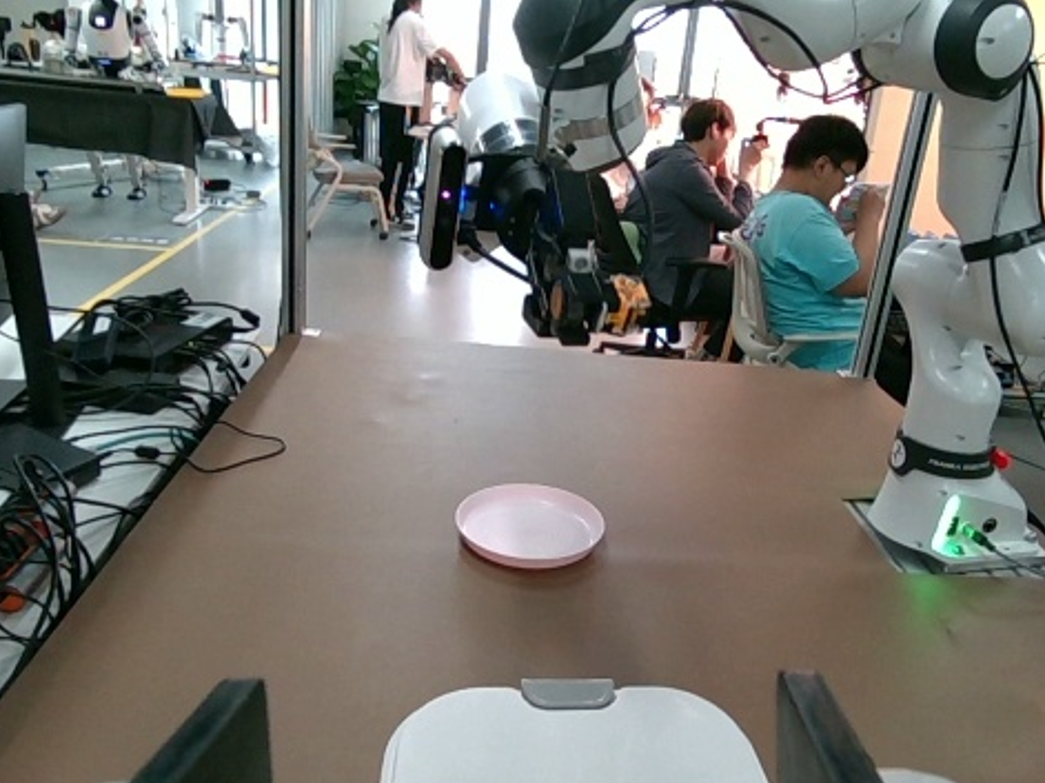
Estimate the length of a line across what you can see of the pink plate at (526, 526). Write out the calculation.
Real size ≈ 18.3 cm
Opposite edges: (458, 526), (602, 526)
Apparent size = 602 - 458 = 144 px
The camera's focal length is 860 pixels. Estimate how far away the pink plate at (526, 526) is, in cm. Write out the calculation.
Depth = focal length * real size / apparent size = 860 * 18.3 / 144 = 109.3 cm
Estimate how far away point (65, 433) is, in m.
1.168
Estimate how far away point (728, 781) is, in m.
0.538
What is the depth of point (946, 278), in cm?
105.4
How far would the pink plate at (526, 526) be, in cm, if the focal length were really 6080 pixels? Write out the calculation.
Depth = focal length * real size / apparent size = 6080 * 18.3 / 144 = 772.7 cm
